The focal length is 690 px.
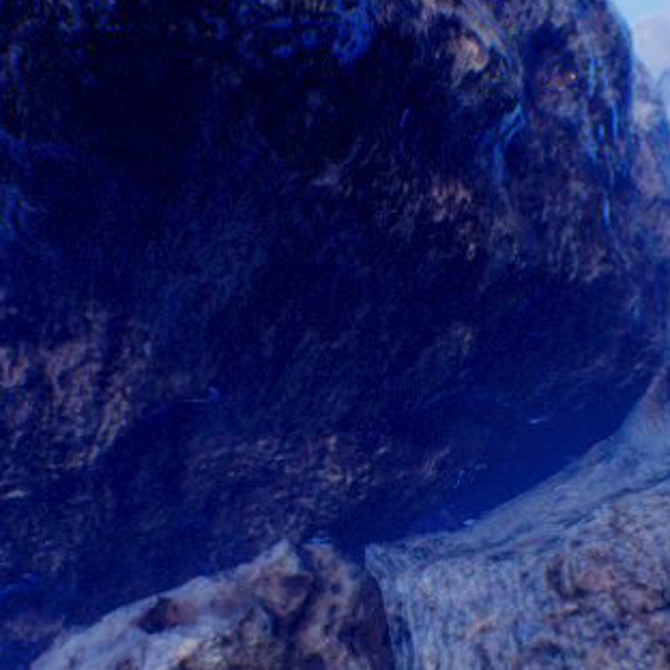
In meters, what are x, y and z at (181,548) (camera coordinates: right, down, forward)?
(-1.04, 1.48, 4.64)

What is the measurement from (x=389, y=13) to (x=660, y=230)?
10.8 feet

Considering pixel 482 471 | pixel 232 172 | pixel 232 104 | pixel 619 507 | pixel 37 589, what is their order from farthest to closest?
1. pixel 482 471
2. pixel 37 589
3. pixel 619 507
4. pixel 232 172
5. pixel 232 104

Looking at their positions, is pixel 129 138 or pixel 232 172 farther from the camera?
pixel 232 172

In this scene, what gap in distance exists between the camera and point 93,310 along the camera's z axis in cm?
373

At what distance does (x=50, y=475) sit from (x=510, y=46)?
335cm

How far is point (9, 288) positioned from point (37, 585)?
1815mm

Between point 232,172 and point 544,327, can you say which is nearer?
point 232,172

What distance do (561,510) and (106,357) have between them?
120 inches

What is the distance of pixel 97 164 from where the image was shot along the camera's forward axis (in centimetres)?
310

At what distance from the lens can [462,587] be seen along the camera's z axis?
12.3 ft

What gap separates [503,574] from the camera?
3666 millimetres

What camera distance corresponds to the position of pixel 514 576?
3612 millimetres

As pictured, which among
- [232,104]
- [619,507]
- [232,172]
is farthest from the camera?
[619,507]

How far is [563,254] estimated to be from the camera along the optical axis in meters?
4.09

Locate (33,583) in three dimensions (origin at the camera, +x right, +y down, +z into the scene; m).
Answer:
(-1.82, 1.53, 4.16)

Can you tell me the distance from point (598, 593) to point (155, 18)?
10.1 ft

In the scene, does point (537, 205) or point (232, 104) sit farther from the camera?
point (537, 205)

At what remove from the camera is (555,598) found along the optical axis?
10.9 feet

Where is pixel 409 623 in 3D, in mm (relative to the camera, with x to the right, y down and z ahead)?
(435, 1703, 3782)

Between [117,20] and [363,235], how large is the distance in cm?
134

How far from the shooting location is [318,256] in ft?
12.0

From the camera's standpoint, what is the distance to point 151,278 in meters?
3.63
